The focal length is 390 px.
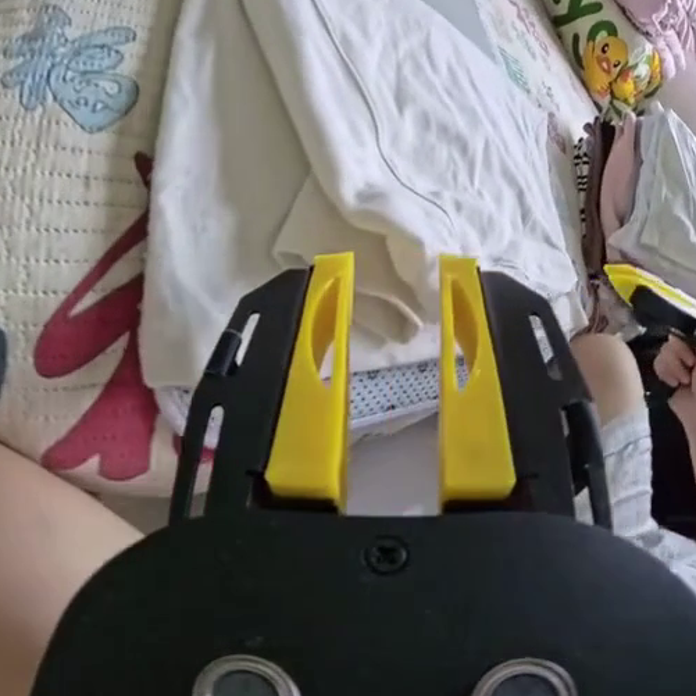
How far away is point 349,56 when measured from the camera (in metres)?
0.235

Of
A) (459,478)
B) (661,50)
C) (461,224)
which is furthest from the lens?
(661,50)

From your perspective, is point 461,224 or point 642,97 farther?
point 642,97

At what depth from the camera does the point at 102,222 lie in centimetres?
17.9

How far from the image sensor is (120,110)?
0.596 feet

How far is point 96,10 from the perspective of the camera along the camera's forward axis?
16.2 cm

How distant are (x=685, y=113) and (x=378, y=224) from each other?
2.022m

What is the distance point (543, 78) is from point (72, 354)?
1.016 metres

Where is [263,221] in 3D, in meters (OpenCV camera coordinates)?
(-0.052, -0.073, 0.222)

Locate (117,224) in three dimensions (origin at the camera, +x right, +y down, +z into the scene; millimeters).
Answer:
(-127, -59, 185)

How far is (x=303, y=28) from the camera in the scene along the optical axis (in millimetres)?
209

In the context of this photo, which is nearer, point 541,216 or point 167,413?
point 167,413

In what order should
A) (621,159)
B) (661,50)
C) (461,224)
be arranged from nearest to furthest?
(461,224), (621,159), (661,50)

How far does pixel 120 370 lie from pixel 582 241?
78.7 centimetres

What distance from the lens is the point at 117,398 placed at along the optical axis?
7.42 inches

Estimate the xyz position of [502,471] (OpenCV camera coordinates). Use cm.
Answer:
(2.7, 2.4, 6.7)

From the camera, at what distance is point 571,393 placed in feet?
0.249

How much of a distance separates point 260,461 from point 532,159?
1.817 feet

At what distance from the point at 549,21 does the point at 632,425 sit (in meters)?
1.536

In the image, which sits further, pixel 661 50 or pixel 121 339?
pixel 661 50

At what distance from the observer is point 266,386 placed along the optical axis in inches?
3.35

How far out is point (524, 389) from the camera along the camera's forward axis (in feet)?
0.257

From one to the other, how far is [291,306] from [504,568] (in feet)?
0.250
